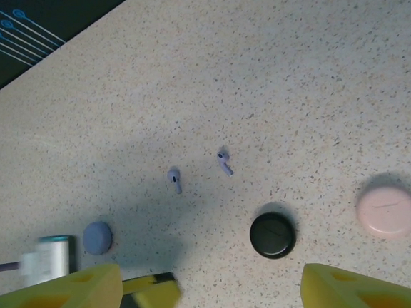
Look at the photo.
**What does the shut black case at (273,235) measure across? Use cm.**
4.7cm

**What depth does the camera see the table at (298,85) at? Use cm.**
31.6cm

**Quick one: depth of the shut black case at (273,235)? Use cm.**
28.9cm

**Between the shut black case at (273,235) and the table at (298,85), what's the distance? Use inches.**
6.7in

